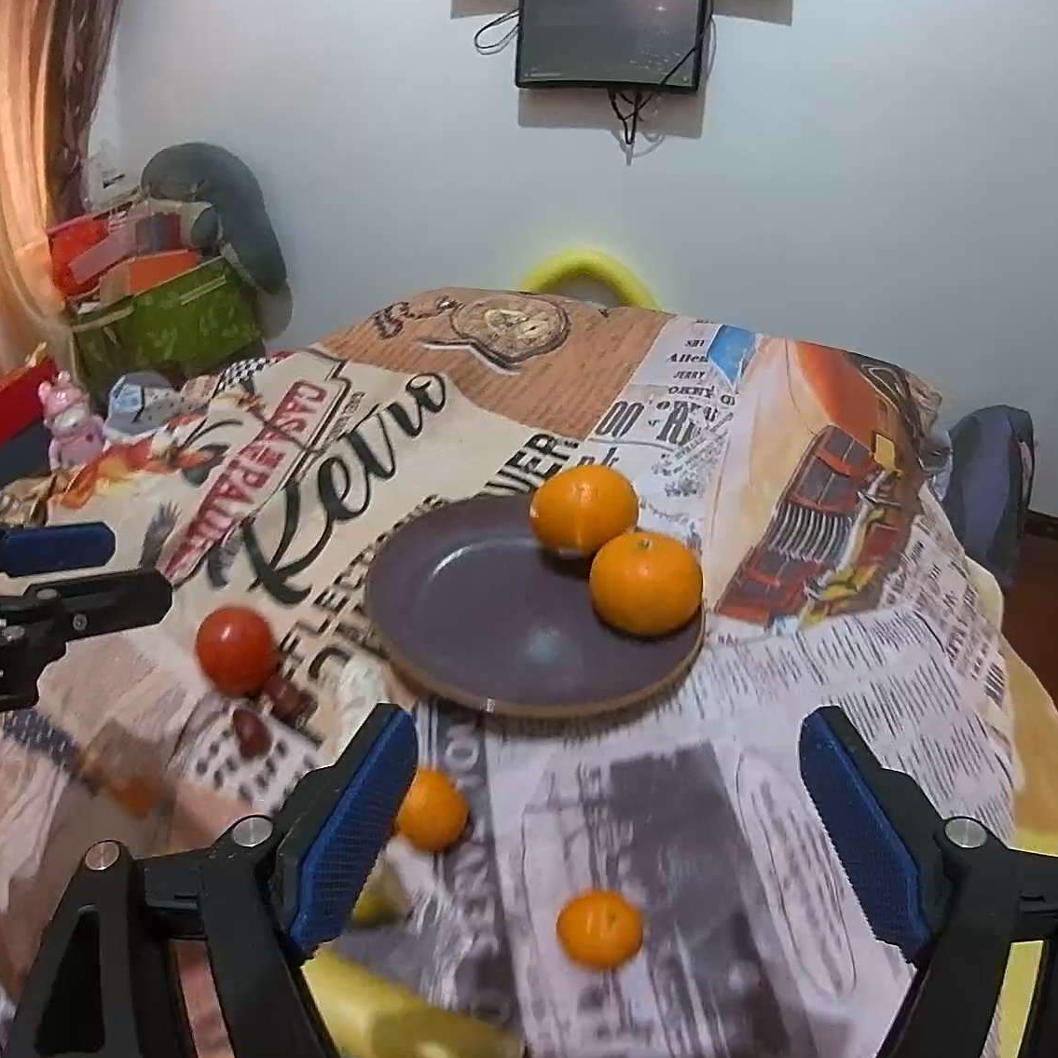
The red tomato at column 236, row 655 stays put; to reach it, must the newspaper-print cloth at column 774, row 453 move farther from the camera or closer to it?
=> Closer.
In the photo, compared with the red tomato at column 236, row 655, is the newspaper-print cloth at column 774, row 453 down or up?
=> Up.
In terms of the image's left and right, which way does the large orange at column 645, row 579 go to reach the red tomato at column 236, row 655?
=> Left.
Is the large orange at column 645, row 579 over 50 mm wide?
=> Yes.
From the camera's view, to reach the newspaper-print cloth at column 774, row 453, which way must the red tomato at column 236, row 655 travel horizontally?
=> Right.
Which side of the image would the newspaper-print cloth at column 774, row 453 move toward on its way to the dark round plate at column 489, row 621, the left or the right?
=> Left.
Up or down in the image: which way must the dark round plate at column 489, row 621 move to reach the newspaper-print cloth at column 774, row 453?
=> Up.
